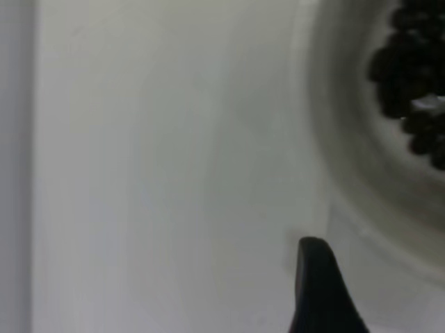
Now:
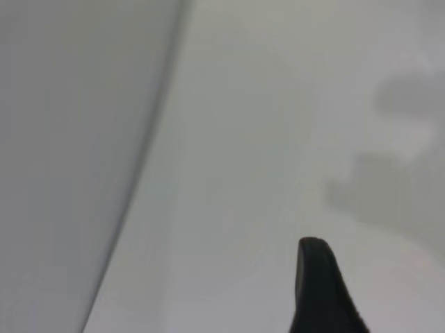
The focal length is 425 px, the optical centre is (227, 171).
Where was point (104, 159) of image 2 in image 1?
out of view
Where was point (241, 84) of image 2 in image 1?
[126, 150]
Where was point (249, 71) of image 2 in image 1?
[129, 126]
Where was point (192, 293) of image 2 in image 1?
out of view
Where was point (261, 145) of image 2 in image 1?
[180, 239]
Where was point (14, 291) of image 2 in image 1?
out of view
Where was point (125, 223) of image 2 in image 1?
out of view
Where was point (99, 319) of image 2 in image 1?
out of view
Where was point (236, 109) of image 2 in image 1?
[131, 190]
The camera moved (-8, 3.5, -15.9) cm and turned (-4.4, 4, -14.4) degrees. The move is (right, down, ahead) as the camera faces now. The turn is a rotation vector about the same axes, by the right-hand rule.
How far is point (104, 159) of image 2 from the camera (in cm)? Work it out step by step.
In image 1: out of view, so can't triangulate
Depth ≈ 46.5 cm
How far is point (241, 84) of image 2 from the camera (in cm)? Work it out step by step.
In image 1: (126, 150)
Lens distortion: small
With the camera's turn undone = (126, 150) rotated by (4.4, -4, 14.4) degrees = (106, 88)
Shift in x = 106 − 241 = -135 px
Pixels from centre = 106 − 227 = -121 px
Depth = (focal length × move right − pixels from centre × move ahead) ÷ shift = (425 × (-8) − (-121) × (-15.9)) ÷ (-135) = (-3400 − 1923.9) ÷ (-135) = -5323.9 ÷ (-135) = 39.4 cm
